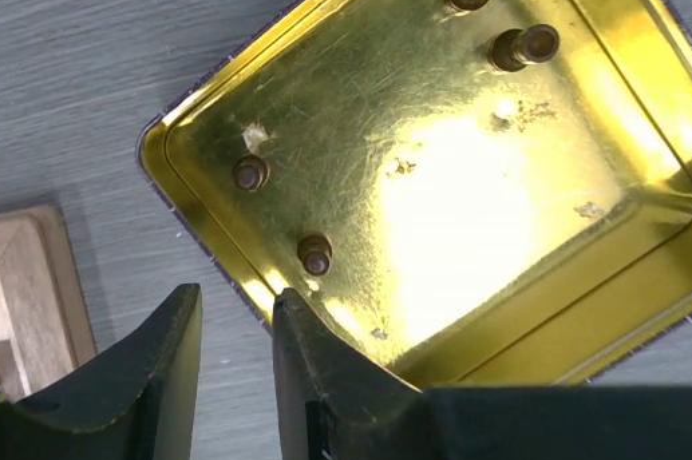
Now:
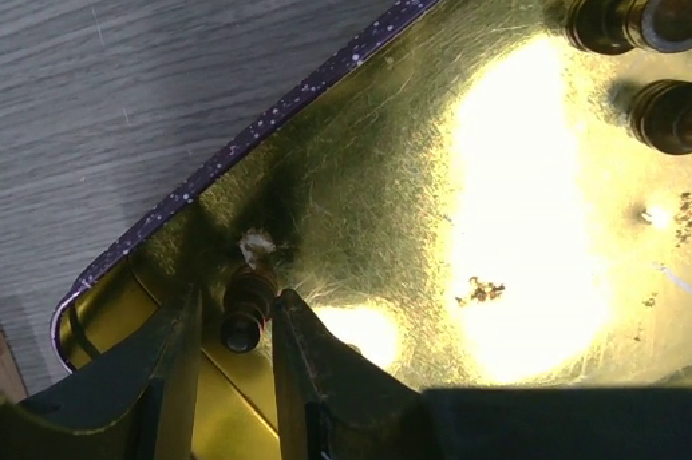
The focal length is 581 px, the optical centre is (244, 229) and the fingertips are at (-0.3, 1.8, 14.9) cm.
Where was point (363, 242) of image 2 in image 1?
[324, 134]
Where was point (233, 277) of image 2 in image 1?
[238, 158]
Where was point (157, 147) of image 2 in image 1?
[188, 73]
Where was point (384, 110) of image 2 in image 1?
[338, 45]
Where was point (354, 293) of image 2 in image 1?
[319, 170]
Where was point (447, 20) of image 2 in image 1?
out of view
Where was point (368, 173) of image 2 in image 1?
[329, 86]
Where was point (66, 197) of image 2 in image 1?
[121, 107]
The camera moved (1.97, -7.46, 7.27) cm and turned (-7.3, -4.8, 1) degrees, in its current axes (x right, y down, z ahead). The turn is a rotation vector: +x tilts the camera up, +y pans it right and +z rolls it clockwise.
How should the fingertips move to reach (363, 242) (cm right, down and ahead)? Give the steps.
Same point in image 1: (324, 134)
Lens distortion: small
With the camera's turn undone = (324, 134) rotated by (7.3, 4.8, -1) degrees = (375, 52)
Disparity in y = 52 - 242 = -190 px
Pixels from centre = 52 - 229 = -177 px
Depth = (focal length × move down - pixels from centre × move ahead) / disparity = (581 × (-7.46) - (-177) × 7.27) / (-190) = (-4334.26 - (-1286.79)) / (-190) = -3047.47 / (-190) = 16.0 cm
Right of the camera = (x - centre x) × depth / focal length = (363 - 244) × 16.0 / 581 = 3.3 cm
Down from the camera = (y - centre y) × depth / focal length = (242 - 229) × 16.0 / 581 = 0.4 cm
From the fingertips = (right, down, depth) - fingertips = (3.3, 0.4, 16.0) - (-0.3, 1.8, 14.9) = (3.6, -1.4, 1.1) cm
Between the fingers? no
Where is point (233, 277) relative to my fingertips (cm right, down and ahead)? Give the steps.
Same point in image 1: (238, 158)
Lens distortion: small
With the camera's turn undone = (238, 158) rotated by (7.3, 4.8, -1) degrees = (285, 81)
Disparity in y = 81 - 277 = -196 px
Pixels from centre = 81 - 229 = -148 px
Depth = (focal length × move down - pixels from centre × move ahead) / disparity = (581 × (-7.46) - (-148) × 7.27) / (-196) = (-4334.26 - (-1075.96)) / (-196) = -3258.3 / (-196) = 16.6 cm
Right of the camera = (x - centre x) × depth / focal length = (233 - 244) × 16.6 / 581 = -0.3 cm
Down from the camera = (y - centre y) × depth / focal length = (277 - 229) × 16.6 / 581 = 1.4 cm
From the fingertips = (right, down, depth) - fingertips = (-0.3, 1.4, 16.6) - (-0.3, 1.8, 14.9) = (0.0, -0.4, 1.7) cm
Between the fingers? maybe
